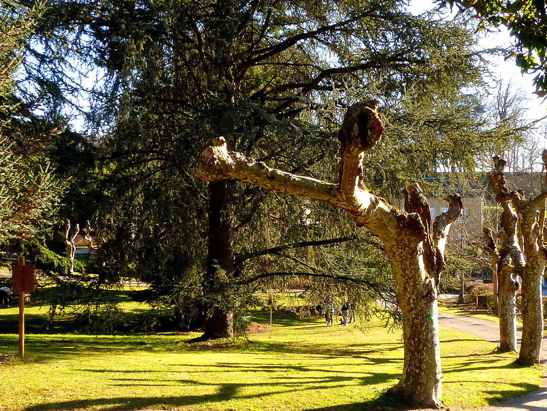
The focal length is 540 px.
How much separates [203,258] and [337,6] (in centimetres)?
902

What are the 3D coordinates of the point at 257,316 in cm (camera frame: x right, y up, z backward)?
(-93, -669, -3273)

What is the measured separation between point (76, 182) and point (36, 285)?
3.25 metres

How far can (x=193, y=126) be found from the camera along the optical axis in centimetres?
1518

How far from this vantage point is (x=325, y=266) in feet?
59.9

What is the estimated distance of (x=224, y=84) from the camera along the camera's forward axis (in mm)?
16831

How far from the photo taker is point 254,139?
50.6 feet

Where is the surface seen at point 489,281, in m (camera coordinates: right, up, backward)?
(19.35, -6.79, -46.92)

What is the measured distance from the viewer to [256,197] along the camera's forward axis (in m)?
17.2

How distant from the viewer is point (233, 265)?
18.6 m

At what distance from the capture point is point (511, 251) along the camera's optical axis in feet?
53.8

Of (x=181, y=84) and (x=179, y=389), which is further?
(x=181, y=84)

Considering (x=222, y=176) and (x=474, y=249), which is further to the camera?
(x=474, y=249)

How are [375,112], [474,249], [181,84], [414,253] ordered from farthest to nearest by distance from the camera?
[474,249], [181,84], [414,253], [375,112]

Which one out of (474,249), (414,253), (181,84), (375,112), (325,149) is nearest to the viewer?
(375,112)

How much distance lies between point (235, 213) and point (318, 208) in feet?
9.37

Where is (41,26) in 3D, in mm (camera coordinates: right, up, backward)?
(-5506, 4251, -13735)

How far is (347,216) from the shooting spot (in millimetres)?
16315

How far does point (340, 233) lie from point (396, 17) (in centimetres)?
670

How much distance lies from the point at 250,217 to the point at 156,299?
13.9ft

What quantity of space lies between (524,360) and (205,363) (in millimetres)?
9023

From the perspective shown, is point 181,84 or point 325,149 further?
point 181,84

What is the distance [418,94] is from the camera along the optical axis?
16.7 metres
